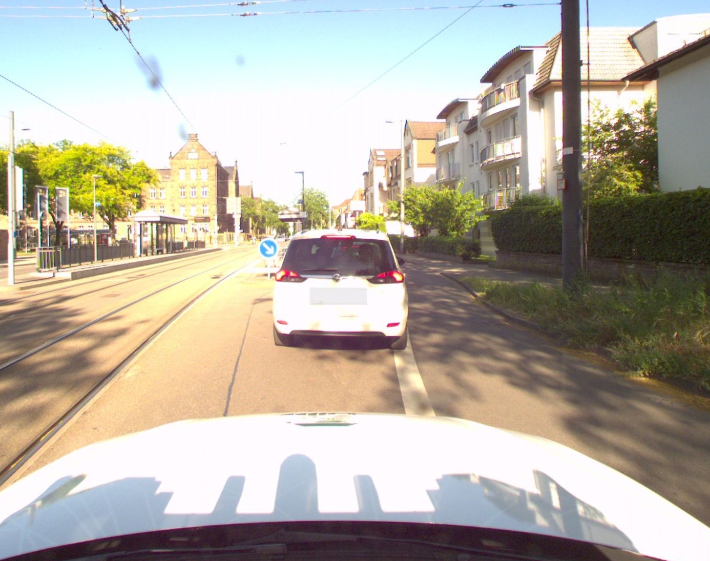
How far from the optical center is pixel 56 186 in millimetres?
49251

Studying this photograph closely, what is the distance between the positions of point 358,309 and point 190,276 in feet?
46.1

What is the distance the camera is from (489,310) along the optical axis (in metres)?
10.2

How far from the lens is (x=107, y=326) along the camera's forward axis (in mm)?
8075

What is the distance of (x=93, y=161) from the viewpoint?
164 ft

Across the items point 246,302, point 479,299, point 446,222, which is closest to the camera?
point 246,302

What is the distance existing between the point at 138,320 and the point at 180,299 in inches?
117

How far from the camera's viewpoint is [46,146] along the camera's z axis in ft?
182

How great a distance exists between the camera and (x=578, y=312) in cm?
779

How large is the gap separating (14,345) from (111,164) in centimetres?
5715

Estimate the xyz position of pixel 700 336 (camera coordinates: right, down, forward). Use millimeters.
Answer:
(3487, 525, 5265)

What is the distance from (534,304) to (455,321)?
69.2 inches

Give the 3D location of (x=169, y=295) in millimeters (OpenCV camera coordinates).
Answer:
(-4978, 378, 12293)

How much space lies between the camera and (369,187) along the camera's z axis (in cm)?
7069

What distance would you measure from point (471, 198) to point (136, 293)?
21.2m

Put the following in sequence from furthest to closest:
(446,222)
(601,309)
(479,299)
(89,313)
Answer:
1. (446,222)
2. (479,299)
3. (89,313)
4. (601,309)

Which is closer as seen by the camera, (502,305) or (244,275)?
(502,305)

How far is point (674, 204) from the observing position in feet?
35.0

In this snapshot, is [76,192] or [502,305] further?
[76,192]

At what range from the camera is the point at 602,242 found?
13130mm

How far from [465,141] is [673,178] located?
61.0 feet

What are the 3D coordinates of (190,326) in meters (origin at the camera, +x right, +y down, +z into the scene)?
(-2.84, 0.77, 7.99)

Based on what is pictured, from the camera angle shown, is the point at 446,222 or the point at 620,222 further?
the point at 446,222
